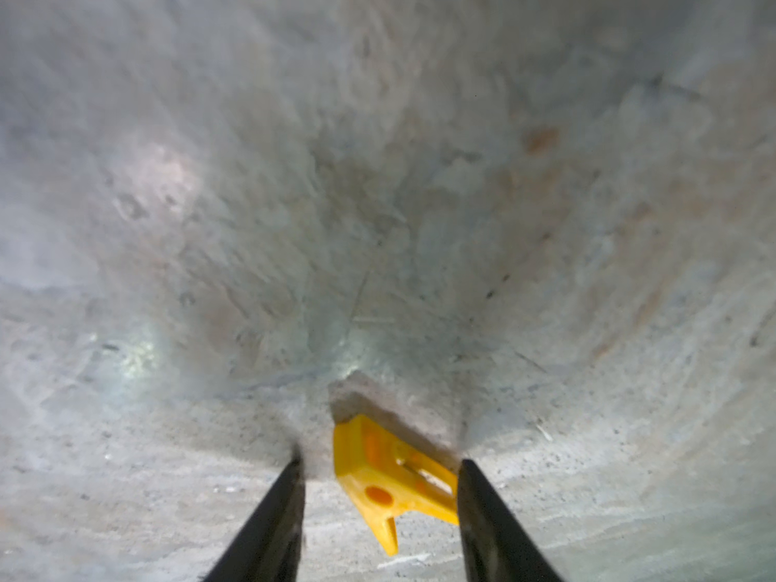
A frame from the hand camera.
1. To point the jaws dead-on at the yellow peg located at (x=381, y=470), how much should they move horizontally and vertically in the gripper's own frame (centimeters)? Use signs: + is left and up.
0.0, 1.3
